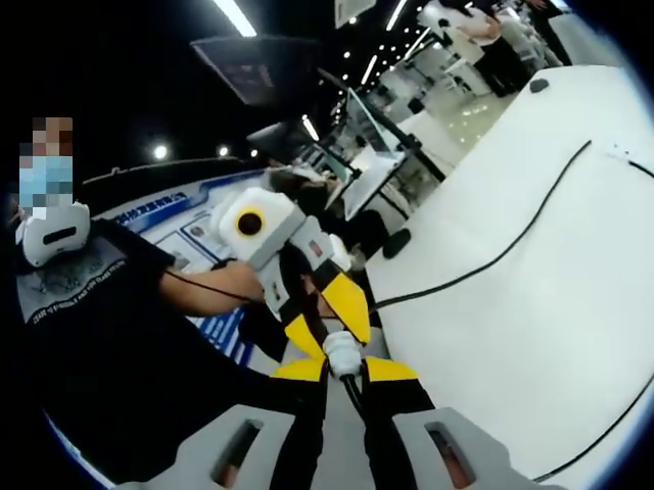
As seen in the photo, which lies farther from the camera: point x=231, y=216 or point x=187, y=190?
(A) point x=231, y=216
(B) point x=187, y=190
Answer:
B
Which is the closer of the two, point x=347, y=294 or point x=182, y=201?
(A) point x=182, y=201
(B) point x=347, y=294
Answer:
B
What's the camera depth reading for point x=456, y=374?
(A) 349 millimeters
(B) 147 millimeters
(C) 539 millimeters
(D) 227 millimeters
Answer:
D
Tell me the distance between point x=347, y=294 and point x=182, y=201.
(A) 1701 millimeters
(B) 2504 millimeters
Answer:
B
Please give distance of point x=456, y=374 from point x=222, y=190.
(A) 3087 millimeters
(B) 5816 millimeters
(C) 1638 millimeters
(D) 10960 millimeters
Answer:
A
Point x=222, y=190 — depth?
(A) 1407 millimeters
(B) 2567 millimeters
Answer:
B
